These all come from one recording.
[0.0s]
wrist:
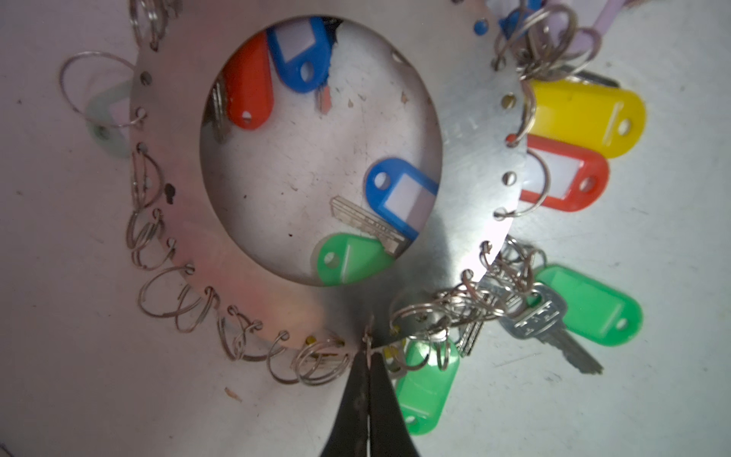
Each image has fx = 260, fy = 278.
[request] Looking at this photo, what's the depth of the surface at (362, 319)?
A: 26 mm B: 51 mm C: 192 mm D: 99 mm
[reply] D
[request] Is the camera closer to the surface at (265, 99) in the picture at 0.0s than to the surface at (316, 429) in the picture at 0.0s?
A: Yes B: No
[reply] A
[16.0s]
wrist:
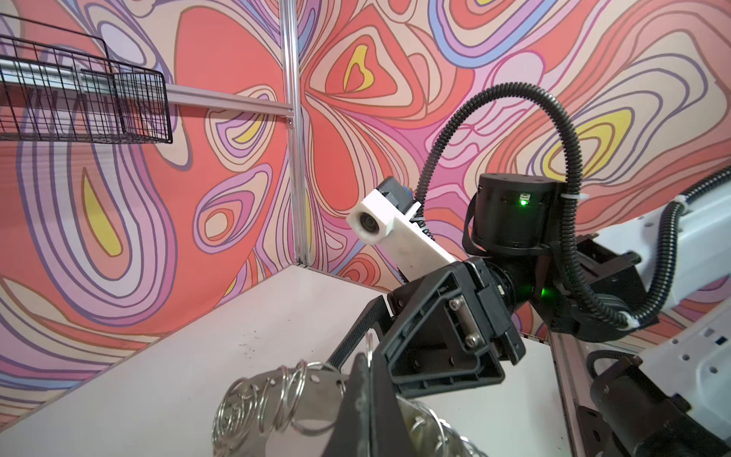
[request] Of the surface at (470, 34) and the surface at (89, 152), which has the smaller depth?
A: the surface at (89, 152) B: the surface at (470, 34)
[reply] A
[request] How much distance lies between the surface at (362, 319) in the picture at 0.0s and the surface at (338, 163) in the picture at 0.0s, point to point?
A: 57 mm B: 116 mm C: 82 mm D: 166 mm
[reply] A
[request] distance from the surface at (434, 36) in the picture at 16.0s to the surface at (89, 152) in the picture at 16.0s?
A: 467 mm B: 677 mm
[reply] B
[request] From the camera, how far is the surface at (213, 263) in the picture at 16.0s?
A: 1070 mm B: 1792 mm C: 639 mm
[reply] C
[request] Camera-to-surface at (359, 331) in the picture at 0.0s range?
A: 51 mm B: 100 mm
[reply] B
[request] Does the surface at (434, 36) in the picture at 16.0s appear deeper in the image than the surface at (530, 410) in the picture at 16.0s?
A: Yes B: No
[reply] A
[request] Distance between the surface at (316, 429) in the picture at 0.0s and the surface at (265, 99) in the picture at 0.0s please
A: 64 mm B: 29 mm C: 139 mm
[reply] C
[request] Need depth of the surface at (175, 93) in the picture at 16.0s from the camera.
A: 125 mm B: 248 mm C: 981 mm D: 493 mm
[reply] D
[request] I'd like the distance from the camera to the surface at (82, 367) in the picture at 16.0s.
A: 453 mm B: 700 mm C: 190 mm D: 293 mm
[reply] A
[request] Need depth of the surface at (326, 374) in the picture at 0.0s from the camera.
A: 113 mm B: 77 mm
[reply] A
